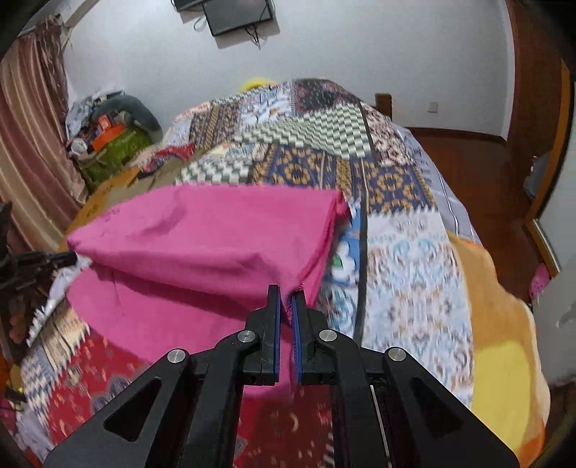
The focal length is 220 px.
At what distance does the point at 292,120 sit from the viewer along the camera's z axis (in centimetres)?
50.3

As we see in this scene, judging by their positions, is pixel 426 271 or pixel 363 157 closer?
pixel 426 271

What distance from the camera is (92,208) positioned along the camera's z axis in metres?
0.667

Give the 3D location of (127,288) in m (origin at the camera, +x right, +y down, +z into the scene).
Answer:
(-0.150, 0.049, 0.176)

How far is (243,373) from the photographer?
6.5 cm

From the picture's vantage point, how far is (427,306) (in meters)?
0.159

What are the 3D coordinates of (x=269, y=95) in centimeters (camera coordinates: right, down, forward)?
(-4.2, -49.4, 65.3)

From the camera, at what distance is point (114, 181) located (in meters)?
0.780

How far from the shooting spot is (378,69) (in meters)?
1.046

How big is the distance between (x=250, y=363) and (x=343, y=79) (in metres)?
1.590

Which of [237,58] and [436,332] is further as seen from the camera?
[237,58]

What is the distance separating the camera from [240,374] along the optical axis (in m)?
0.062

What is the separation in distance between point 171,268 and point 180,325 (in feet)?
0.149

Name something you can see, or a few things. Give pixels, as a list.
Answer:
- curtain (32, 144)

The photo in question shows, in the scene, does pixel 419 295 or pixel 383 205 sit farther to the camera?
pixel 383 205

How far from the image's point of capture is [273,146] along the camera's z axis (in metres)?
0.376

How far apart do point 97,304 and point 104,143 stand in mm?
1605

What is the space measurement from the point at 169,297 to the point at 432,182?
1.325 ft
